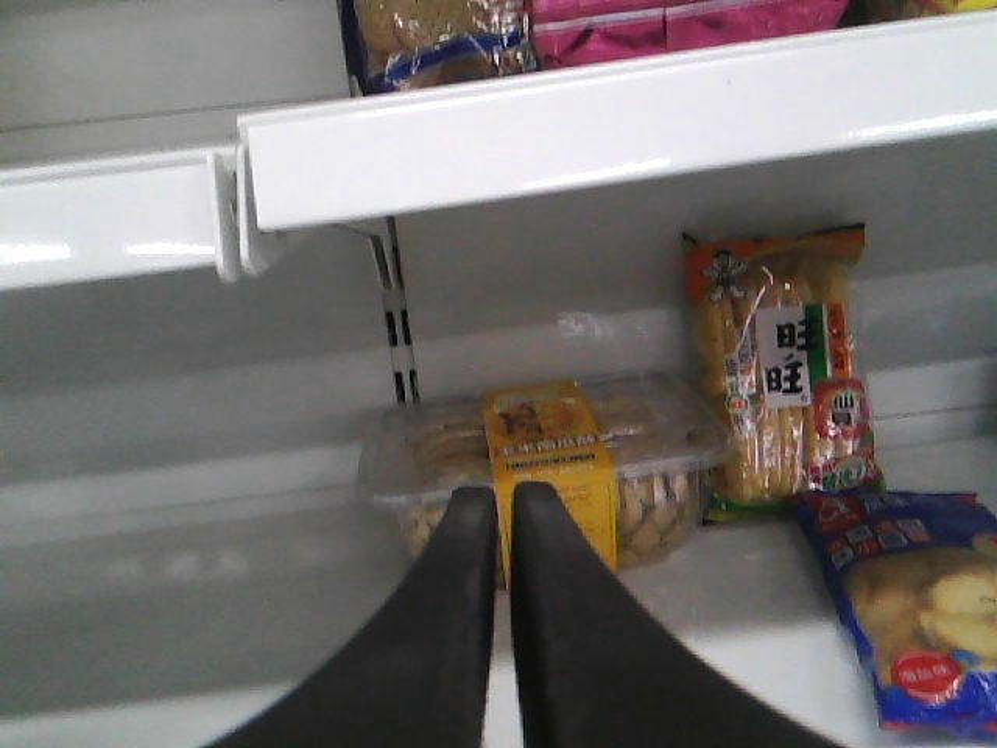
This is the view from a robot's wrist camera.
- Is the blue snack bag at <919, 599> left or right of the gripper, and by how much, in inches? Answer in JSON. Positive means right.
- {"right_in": 8.8}
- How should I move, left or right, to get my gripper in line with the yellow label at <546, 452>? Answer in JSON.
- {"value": "right"}
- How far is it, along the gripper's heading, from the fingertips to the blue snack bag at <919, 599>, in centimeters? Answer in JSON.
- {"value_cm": 22.8}
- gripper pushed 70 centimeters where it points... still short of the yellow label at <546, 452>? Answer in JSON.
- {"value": false}
